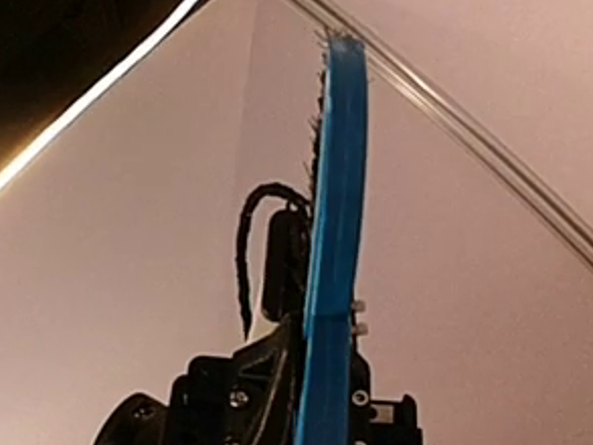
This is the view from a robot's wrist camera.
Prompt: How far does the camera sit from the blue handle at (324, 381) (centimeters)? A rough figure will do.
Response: 13 centimeters.

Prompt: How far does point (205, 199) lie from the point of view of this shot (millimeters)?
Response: About 849 millimeters from the camera.

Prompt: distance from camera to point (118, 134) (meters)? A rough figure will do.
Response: About 0.86 meters.

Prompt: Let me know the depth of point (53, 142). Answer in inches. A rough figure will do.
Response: Approximately 33 inches.

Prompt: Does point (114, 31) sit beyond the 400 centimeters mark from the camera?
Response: No

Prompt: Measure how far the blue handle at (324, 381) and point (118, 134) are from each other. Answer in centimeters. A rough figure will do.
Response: 78 centimeters

